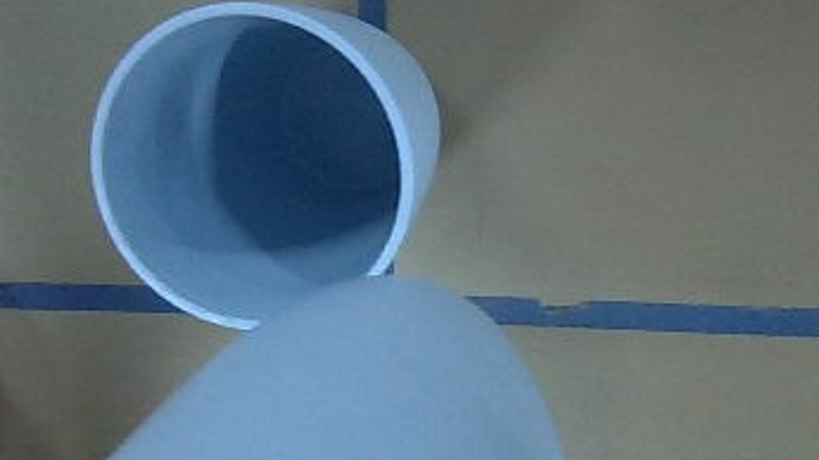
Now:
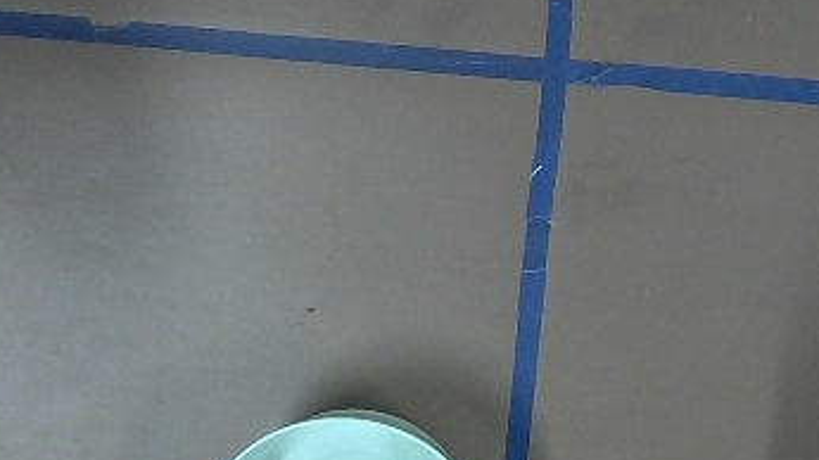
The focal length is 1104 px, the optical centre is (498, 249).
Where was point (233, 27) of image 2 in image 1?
[717, 301]
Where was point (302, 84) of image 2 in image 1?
[804, 363]
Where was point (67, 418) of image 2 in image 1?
out of view
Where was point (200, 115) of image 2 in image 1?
[676, 403]
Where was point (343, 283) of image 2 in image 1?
out of view
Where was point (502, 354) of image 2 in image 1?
out of view
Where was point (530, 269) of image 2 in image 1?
out of view
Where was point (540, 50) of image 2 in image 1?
out of view
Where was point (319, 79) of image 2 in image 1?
out of view
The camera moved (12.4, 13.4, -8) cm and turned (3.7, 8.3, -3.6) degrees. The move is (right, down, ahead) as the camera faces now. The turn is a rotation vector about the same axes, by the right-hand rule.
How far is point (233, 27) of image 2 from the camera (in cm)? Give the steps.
Same point in image 1: (717, 301)
Lens distortion: small
With the camera's turn undone = (717, 301) rotated by (-3.7, -8.3, 3.6) degrees = (549, 380)
Shift in y = 380 - 27 = 353 px
Pixels from centre = 380 - 249 = 131 px
Depth = (focal length * move down - pixels from centre * move ahead) / shift = (1104 * 13.4 - 131 * (-8)) / 353 = (14793.6 - (-1048)) / 353 = 15841.6 / 353 = 44.9 cm
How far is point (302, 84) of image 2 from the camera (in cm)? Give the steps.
Same point in image 1: (804, 363)
Lens distortion: small
With the camera's turn undone = (804, 363) rotated by (-3.7, -8.3, 3.6) degrees = (630, 445)
Shift in y = 445 - 84 = 361 px
Pixels from centre = 445 - 249 = 196 px
Depth = (focal length * move down - pixels from centre * move ahead) / shift = (1104 * 13.4 - 196 * (-8)) / 361 = (14793.6 - (-1568)) / 361 = 16361.6 / 361 = 45.3 cm
